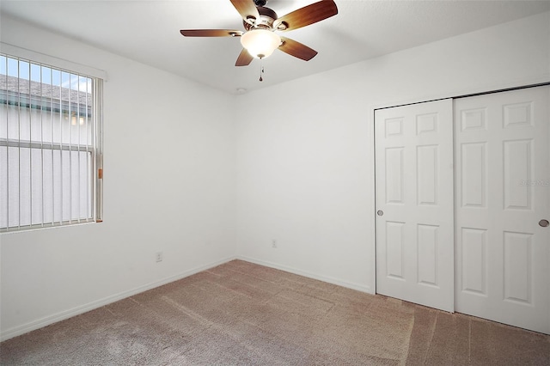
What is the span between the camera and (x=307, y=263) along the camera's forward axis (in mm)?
3541

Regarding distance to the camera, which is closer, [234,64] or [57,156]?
[57,156]

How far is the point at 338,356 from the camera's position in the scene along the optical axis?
1.98 metres

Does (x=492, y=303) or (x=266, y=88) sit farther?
(x=266, y=88)

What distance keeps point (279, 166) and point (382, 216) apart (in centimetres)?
152

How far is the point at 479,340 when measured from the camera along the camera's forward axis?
2.13m

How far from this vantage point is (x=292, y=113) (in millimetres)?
3652

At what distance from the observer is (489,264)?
2.44 meters

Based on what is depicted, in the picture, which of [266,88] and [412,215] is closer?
[412,215]

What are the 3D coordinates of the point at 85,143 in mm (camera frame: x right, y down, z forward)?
(-1873, -395, 2666)

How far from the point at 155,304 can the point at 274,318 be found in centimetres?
125

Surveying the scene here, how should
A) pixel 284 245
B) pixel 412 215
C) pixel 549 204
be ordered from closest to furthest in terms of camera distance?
pixel 549 204 → pixel 412 215 → pixel 284 245

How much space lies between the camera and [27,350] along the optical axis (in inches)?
80.7

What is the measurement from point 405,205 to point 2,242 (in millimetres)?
3641

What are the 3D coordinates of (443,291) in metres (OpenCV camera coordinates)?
(1.64, 1.06, 2.62)

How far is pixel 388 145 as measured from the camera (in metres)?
2.91

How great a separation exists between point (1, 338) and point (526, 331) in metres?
4.28

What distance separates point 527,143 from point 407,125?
952 mm

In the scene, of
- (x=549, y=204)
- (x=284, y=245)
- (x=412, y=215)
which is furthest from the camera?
(x=284, y=245)

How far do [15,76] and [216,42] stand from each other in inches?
66.8

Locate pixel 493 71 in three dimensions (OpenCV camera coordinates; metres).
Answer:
(1.92, -0.98, 2.37)

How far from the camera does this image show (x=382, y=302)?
2.80m

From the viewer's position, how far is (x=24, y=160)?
7.55 ft
